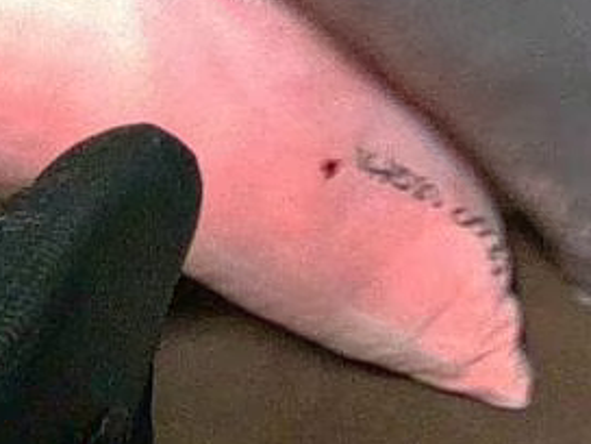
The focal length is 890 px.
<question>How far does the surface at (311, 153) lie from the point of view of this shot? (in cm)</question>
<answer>about 40.6 centimetres</answer>
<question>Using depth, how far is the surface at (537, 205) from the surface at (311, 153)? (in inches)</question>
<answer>about 5.2 inches</answer>
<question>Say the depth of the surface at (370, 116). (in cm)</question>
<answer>about 43.2 centimetres</answer>
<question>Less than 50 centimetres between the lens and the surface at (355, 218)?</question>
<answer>yes</answer>
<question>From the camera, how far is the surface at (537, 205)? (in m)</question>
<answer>about 0.459 metres</answer>
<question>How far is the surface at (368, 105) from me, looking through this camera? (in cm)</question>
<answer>about 43.6 centimetres</answer>
